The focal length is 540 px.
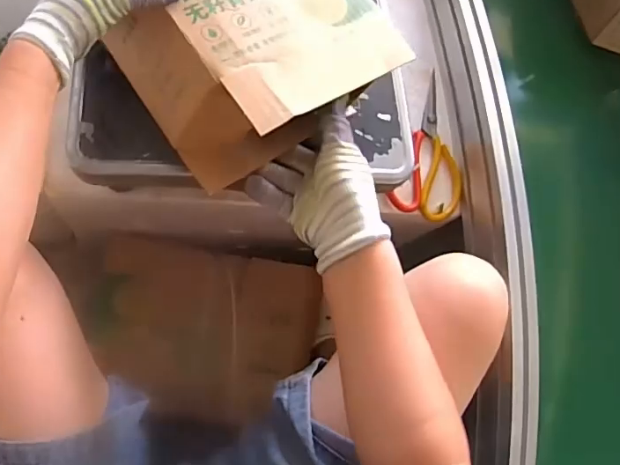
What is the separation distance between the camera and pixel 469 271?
0.463 metres

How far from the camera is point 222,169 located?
0.437 m

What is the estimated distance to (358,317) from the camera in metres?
0.395

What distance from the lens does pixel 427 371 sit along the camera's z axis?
38.3cm

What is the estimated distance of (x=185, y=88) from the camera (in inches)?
15.88

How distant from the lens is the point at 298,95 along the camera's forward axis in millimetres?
389

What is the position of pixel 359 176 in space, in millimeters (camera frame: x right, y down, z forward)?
(39, -43, 420)

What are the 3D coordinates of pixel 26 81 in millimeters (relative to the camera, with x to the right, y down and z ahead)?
(-183, -102, 312)

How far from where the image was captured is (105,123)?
467mm

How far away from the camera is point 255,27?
396 mm

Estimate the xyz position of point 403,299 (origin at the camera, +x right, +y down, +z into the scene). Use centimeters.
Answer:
(7.0, 4.9, 39.8)

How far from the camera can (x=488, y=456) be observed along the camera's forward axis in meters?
0.551
